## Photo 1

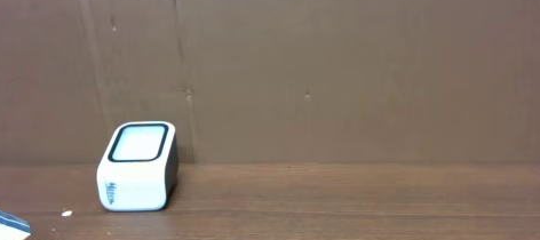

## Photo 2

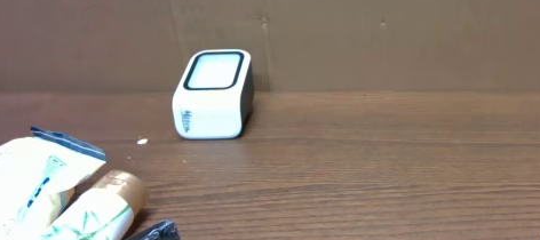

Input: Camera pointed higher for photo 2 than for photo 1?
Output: no
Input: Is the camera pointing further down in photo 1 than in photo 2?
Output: no
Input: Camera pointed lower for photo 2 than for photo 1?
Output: yes
